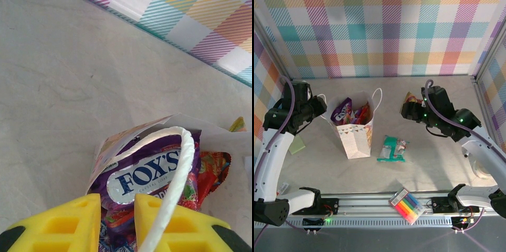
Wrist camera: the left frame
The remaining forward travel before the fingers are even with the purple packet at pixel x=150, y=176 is 10.4 cm.
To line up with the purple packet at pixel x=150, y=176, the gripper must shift right.
